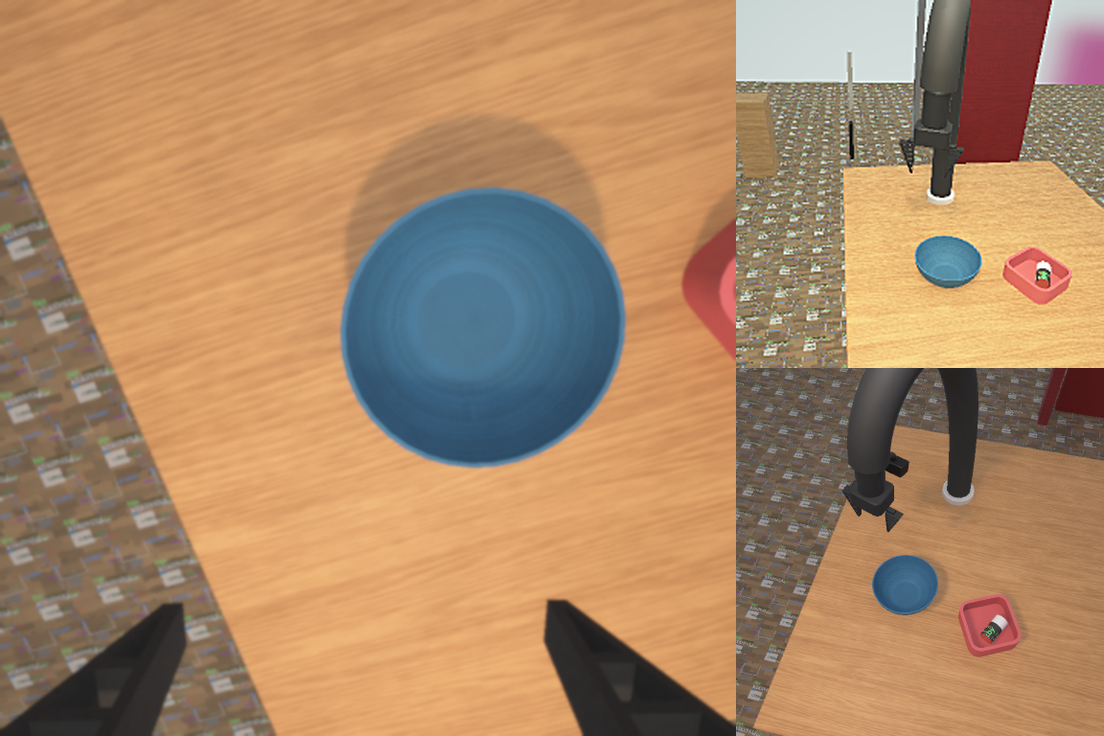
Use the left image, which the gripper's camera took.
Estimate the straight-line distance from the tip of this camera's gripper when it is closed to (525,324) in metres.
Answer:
0.284

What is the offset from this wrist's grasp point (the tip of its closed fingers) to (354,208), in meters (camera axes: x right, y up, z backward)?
(-0.008, 0.146, -0.244)

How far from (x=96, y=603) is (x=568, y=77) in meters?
1.385

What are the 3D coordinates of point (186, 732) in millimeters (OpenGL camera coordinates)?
(-440, -889, -1342)

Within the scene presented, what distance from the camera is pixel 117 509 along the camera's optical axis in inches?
47.16

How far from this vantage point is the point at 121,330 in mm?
365

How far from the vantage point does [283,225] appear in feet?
1.138

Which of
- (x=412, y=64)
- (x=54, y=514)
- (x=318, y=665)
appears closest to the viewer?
(x=412, y=64)

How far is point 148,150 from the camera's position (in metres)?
0.337

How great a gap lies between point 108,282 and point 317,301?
0.447 feet

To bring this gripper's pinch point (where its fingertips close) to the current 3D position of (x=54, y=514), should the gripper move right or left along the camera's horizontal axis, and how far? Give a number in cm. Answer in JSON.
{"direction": "left", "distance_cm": 68.5}

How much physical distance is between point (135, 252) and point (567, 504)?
1.113 feet

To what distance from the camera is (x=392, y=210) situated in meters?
0.344

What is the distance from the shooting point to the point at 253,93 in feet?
1.077

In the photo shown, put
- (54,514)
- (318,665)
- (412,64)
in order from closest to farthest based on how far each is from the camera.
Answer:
(412,64) < (318,665) < (54,514)

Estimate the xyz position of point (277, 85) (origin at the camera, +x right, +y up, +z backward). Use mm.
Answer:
(-54, 168, -327)

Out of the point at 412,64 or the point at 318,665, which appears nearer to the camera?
the point at 412,64

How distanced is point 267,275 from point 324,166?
7.7 centimetres

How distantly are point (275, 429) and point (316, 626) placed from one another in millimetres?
161

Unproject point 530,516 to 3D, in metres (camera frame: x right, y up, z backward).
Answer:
(0.116, -0.107, -0.393)

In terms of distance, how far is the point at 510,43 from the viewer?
1.050 feet

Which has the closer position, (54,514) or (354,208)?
(354,208)

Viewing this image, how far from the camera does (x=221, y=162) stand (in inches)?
13.31

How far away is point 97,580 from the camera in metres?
1.242

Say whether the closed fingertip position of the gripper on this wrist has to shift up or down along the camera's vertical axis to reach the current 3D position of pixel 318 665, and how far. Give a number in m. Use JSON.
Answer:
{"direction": "down", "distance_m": 0.185}

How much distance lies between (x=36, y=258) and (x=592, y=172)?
1076 mm
